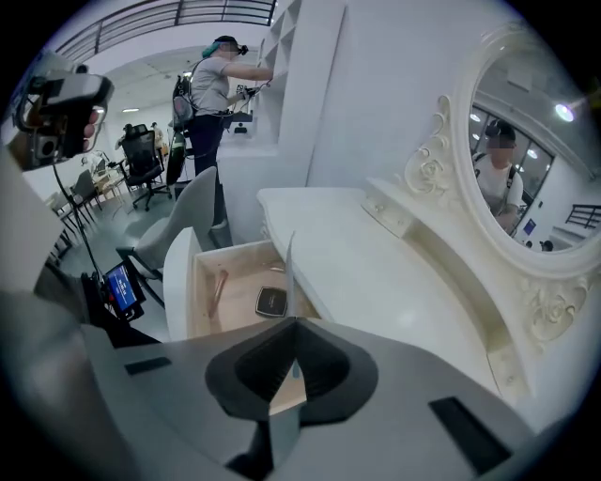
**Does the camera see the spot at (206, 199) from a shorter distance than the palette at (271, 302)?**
No

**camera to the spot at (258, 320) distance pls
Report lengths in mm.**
Approx. 279 millimeters

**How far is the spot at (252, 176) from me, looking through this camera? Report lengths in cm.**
Approx. 83.9 centimeters

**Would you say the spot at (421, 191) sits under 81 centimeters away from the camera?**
Yes

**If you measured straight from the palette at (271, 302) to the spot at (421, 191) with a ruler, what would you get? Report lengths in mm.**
Approx. 516 millimeters

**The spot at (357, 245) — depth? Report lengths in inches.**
Approx. 11.5 inches

